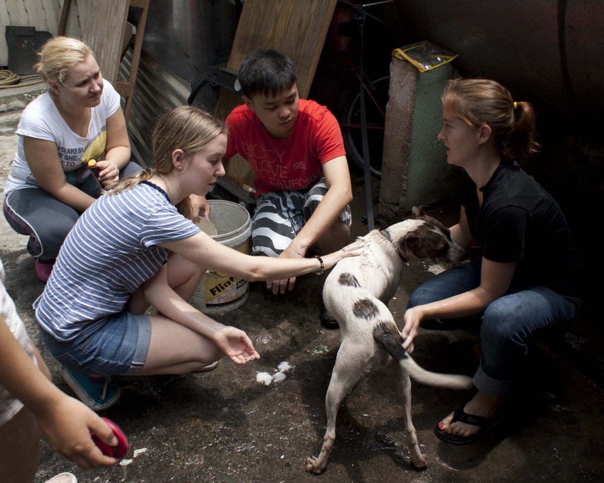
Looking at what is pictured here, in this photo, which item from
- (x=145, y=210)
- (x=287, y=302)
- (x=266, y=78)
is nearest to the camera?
(x=145, y=210)

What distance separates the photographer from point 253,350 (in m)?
2.34

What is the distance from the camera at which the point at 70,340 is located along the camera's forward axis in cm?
221

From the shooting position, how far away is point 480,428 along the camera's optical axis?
238 centimetres

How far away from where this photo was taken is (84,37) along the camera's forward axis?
17.5 ft

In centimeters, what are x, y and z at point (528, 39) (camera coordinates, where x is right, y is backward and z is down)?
(144, -294, -128)

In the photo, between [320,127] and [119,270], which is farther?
[320,127]

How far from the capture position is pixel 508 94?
7.48ft

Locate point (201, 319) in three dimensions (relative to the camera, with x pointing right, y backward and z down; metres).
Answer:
(-0.53, -2.41, 0.41)

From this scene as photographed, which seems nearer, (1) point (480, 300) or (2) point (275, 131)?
(1) point (480, 300)

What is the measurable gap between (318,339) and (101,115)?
88.2 inches

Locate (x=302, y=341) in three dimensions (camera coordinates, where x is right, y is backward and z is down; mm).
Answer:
(2, -3053, 662)

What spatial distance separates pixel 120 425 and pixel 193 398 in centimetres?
40

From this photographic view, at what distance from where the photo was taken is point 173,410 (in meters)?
2.56

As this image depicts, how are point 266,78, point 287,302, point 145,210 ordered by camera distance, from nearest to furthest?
point 145,210 < point 266,78 < point 287,302

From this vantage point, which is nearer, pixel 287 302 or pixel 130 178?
pixel 130 178

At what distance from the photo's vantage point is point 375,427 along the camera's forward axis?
2.46 metres

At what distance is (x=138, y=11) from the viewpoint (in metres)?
4.39

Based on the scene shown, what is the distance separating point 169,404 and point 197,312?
1.94ft

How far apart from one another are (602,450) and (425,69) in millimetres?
2745

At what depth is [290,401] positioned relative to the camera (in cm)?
262

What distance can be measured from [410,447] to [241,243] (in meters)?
1.64

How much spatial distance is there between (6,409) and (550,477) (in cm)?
231
